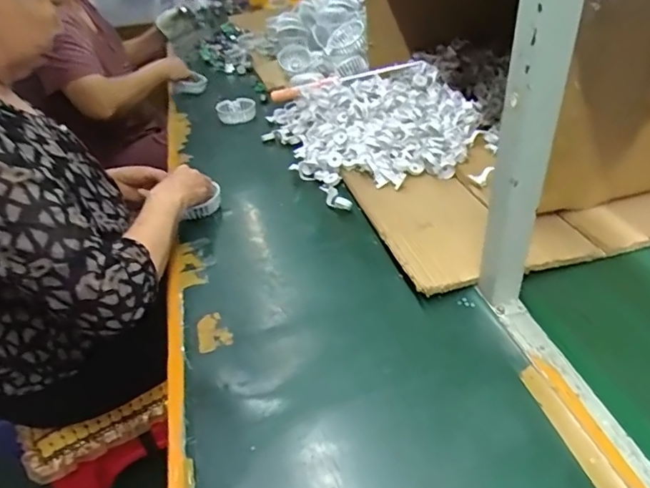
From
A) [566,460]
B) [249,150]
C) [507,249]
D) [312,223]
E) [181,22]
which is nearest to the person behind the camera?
[566,460]

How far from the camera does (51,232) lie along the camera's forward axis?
1.788ft

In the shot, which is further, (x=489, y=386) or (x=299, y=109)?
(x=299, y=109)

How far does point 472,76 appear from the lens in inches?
44.54

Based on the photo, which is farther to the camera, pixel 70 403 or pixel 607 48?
pixel 70 403

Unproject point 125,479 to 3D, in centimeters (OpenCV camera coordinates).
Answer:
(-36.9, 43.6, 93.0)

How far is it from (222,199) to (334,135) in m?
0.243

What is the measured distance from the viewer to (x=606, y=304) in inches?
27.18

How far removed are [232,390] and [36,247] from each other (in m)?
0.261

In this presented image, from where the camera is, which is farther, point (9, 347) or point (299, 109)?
point (299, 109)

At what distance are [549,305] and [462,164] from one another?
0.996 feet

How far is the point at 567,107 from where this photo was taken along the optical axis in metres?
0.628

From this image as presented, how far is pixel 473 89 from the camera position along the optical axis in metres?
1.103

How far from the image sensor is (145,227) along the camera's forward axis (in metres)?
0.675

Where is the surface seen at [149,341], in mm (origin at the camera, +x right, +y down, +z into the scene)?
(-249, 138, 712)

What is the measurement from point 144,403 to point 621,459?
0.693 metres

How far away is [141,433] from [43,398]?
18.5cm

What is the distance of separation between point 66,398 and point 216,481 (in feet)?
1.181

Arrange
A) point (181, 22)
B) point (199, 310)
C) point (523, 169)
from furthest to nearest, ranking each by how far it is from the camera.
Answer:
point (181, 22) > point (199, 310) > point (523, 169)

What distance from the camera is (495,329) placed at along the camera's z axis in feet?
2.025

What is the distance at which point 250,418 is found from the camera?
1.795 feet

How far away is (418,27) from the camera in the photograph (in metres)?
1.165

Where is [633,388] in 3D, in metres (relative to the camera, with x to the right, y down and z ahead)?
(0.424, 0.199, 0.692)
